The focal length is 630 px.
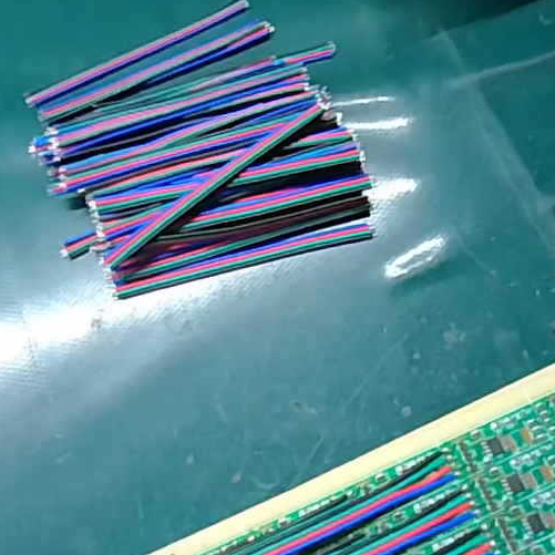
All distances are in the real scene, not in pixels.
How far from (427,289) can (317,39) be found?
11.1 centimetres

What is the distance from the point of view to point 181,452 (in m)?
0.210

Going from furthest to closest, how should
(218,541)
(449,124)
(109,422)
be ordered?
1. (449,124)
2. (109,422)
3. (218,541)

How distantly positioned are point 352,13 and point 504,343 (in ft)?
0.474

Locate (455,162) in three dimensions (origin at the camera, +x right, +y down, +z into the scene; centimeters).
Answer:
(6.8, -4.4, 23.9)

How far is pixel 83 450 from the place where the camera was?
0.691ft

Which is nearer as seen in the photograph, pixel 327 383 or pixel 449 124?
pixel 327 383

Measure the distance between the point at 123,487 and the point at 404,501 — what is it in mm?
91

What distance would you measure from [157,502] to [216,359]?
1.99 inches

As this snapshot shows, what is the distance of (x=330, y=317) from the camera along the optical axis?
0.222 m

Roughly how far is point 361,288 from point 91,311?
0.319ft

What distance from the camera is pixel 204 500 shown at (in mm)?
206

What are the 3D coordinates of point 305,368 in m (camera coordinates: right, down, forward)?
(0.010, 0.031, 0.217)

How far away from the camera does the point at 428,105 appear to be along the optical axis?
9.67 inches

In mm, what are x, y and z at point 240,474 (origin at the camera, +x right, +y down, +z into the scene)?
(-12, 65, 208)

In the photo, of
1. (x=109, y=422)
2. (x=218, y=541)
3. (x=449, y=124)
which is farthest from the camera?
(x=449, y=124)

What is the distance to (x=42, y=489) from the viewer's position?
20.7 cm

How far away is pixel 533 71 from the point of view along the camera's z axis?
24.7cm

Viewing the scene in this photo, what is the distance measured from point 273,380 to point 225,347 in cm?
2.0

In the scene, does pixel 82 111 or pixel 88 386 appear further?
pixel 82 111

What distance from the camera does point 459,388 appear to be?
8.45 inches

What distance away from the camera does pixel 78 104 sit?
0.246m

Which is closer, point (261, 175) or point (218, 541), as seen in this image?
point (218, 541)
